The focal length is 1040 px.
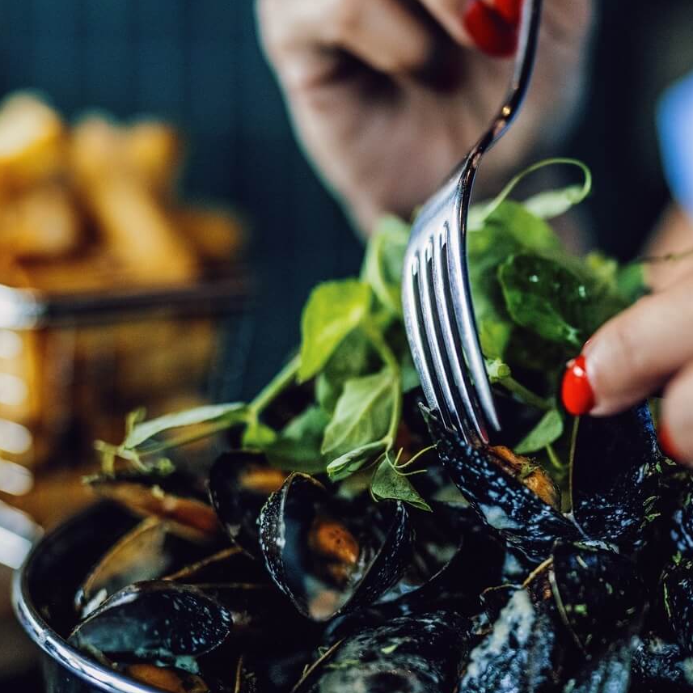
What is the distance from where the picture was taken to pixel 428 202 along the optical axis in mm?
523

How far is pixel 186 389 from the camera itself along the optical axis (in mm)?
1198

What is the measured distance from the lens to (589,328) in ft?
1.58

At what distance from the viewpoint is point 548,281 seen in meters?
0.48

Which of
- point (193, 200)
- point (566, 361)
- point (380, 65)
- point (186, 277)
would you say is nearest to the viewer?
point (566, 361)

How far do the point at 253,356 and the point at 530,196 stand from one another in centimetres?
149

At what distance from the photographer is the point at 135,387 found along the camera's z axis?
1.13 m

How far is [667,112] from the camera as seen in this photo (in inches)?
66.9

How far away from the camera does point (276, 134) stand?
2564 mm

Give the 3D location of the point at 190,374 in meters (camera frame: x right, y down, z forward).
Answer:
(-0.18, 0.03, 1.19)

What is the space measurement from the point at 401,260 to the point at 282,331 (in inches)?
83.4

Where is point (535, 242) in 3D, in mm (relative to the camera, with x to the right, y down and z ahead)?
(98, -53, 539)

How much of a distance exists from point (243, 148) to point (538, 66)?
165 centimetres

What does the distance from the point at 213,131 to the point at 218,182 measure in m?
0.12

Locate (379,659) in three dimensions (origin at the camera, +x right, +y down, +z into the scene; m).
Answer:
(0.01, 0.11, 0.37)

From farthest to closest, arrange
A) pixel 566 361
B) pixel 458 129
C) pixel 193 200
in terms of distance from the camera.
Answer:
pixel 193 200, pixel 458 129, pixel 566 361

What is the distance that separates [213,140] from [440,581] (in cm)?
222

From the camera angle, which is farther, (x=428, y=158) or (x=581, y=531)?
(x=428, y=158)

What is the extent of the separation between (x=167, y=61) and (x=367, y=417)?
7.12 ft

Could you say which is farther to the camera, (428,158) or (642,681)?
(428,158)

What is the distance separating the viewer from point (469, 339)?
41 centimetres

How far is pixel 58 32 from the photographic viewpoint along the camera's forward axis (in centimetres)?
239
